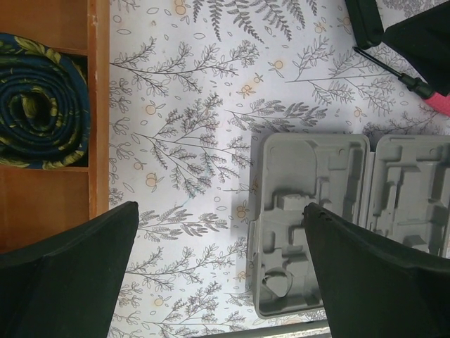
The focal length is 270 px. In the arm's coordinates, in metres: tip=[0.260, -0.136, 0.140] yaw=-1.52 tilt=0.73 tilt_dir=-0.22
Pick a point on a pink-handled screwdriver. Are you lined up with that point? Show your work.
Pink-handled screwdriver: pixel (439, 102)
Going straight down, the gripper lands at: (191, 169)
Gap right in the picture: about 0.279 m
Gap up in the picture: about 0.069 m
Picture right, in the arm's axes = (cos(yaw), sin(yaw)) = (cos(-1.52), sin(-1.52)) = (0.051, -0.999)
Picture up, in the arm's axes = (-sin(yaw), cos(yaw)) = (0.999, 0.051)
Move = gap right * picture right + gap up * picture up = 0.279 * (0.051, -0.999) + 0.069 * (0.999, 0.051) = (0.083, -0.275) m
New position = tip + move = (0.260, -0.136) + (0.083, -0.275) = (0.343, -0.411) m
Distance to move = sqrt(0.083^2 + (-0.275)^2) = 0.287 m
Lined up (within 0.02 m)? 0.287 >= 0.02, so no
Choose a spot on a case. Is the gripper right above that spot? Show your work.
Case: pixel (391, 190)
Going straight down, the gripper lands at: (191, 169)
Gap right in the picture: about 0.226 m
Gap up in the picture: about -0.031 m
Picture right, in the arm's axes = (cos(yaw), sin(yaw)) = (cos(-1.52), sin(-1.52)) = (0.051, -0.999)
Picture up, in the arm's axes = (-sin(yaw), cos(yaw)) = (0.999, 0.051)
Move = gap right * picture right + gap up * picture up = 0.226 * (0.051, -0.999) + (-0.031) * (0.999, 0.051) = (-0.019, -0.227) m
New position = tip + move = (0.260, -0.136) + (-0.019, -0.227) = (0.241, -0.363) m
Distance to move = sqrt((-0.019)^2 + (-0.227)^2) = 0.228 m
Lined up (within 0.02 m)? 0.228 >= 0.02, so no
